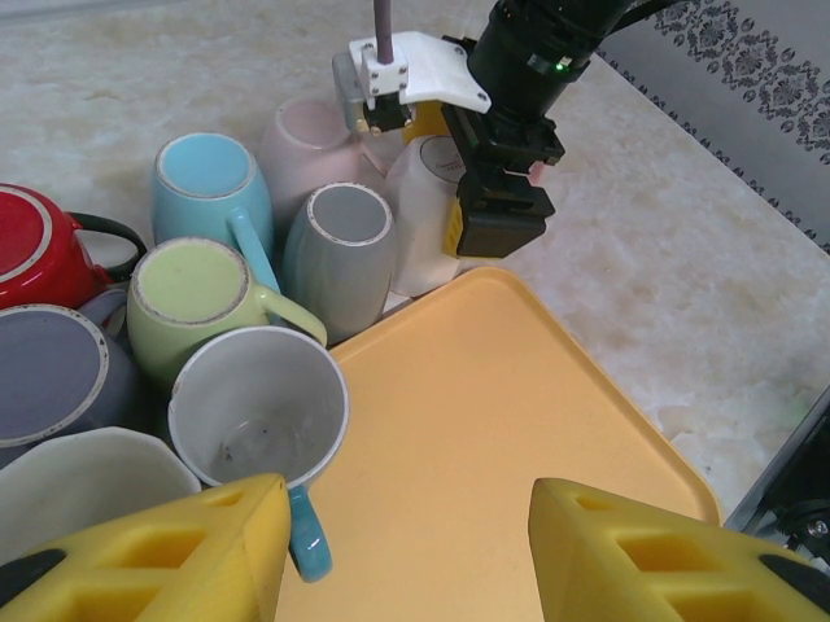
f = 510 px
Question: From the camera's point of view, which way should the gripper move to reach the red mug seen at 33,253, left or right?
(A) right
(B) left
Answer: (B)

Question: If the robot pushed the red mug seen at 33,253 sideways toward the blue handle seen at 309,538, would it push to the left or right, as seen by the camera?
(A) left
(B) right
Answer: (B)

